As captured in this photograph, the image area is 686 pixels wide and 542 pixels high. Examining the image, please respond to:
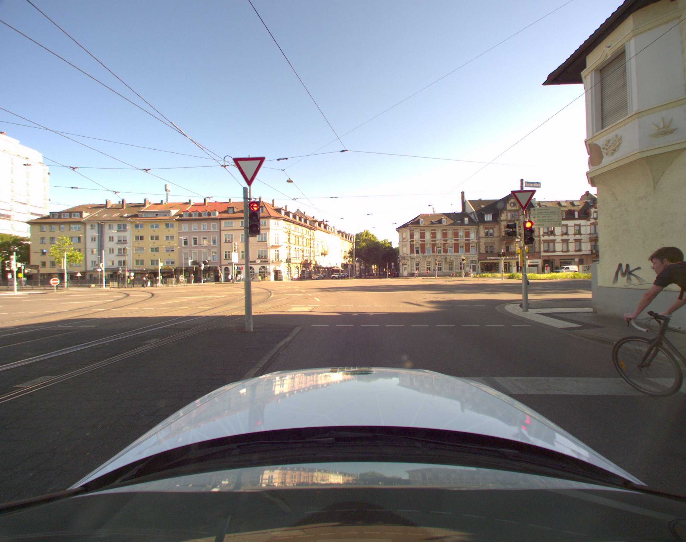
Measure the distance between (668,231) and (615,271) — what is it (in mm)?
1479

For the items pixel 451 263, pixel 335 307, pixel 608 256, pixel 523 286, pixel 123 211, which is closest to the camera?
pixel 608 256

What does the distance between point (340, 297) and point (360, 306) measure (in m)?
3.94

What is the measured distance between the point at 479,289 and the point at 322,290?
1116cm

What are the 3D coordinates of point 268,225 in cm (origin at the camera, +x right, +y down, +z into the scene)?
(-1799, -982, 5813)

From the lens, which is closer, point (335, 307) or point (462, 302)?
point (335, 307)

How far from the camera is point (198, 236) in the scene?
58385 millimetres

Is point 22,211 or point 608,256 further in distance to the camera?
point 22,211

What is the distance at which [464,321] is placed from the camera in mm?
7442

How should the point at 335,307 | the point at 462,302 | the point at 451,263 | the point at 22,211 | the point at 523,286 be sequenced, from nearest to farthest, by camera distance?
the point at 335,307, the point at 462,302, the point at 523,286, the point at 451,263, the point at 22,211

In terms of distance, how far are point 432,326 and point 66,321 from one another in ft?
37.2

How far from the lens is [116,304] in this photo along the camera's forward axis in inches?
511

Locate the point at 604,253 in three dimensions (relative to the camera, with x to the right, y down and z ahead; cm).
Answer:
(739, -44, 739)

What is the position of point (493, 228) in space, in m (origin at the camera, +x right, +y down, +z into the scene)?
(32.66, -9.06, 57.39)

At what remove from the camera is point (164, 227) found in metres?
59.0

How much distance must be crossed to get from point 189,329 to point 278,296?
8.61m

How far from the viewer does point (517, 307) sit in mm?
9873

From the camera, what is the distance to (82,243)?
5873 cm

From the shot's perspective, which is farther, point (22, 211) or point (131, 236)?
point (22, 211)

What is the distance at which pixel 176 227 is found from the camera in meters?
58.5

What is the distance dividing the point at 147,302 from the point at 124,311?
383cm

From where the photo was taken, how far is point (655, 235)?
6.12 m

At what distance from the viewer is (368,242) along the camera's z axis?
6820cm
